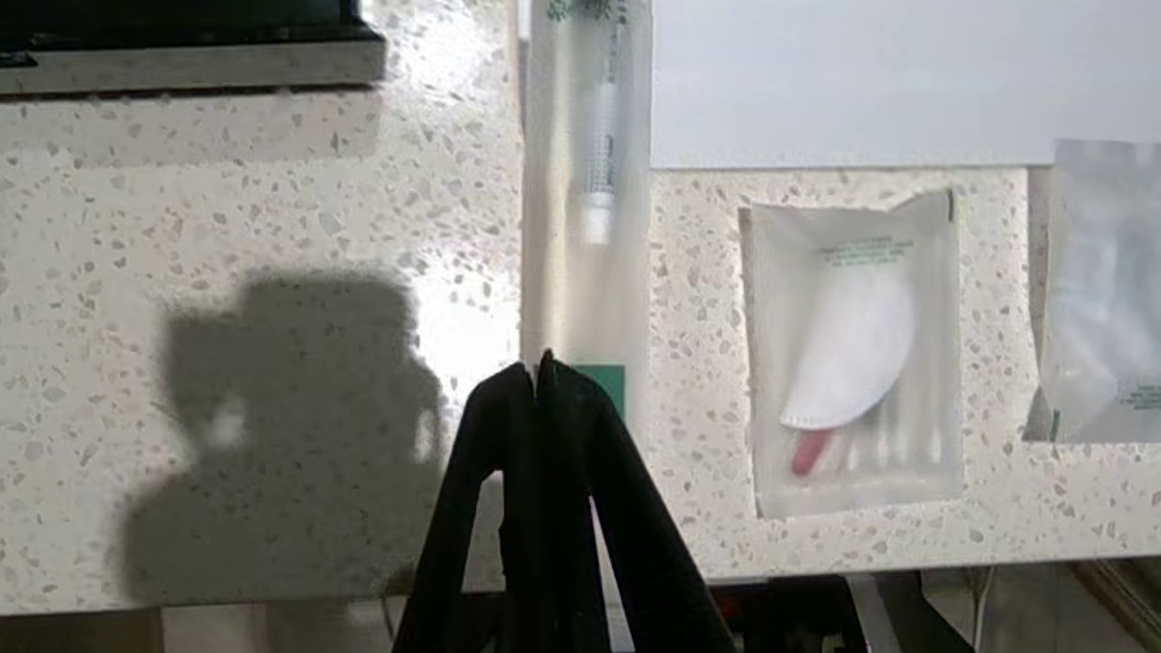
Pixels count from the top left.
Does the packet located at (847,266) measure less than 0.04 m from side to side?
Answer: No.
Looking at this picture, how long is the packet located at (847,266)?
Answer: 0.092 m.
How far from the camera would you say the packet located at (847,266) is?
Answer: 0.276 m.
